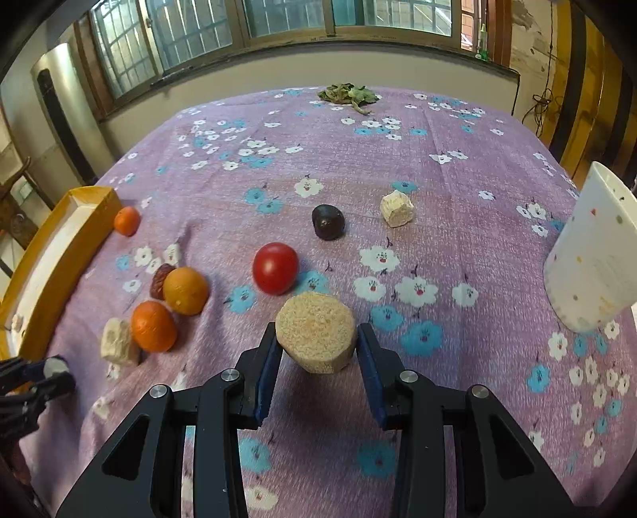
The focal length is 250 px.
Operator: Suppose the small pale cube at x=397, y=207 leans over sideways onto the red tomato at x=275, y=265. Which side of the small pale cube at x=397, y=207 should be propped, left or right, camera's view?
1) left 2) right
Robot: 1
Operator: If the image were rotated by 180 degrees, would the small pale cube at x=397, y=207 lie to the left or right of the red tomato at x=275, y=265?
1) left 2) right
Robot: 1
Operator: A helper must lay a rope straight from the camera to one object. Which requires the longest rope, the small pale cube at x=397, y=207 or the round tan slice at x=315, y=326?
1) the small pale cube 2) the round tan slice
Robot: 1
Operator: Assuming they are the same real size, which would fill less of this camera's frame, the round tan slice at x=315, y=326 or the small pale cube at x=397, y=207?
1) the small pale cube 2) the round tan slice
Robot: 1
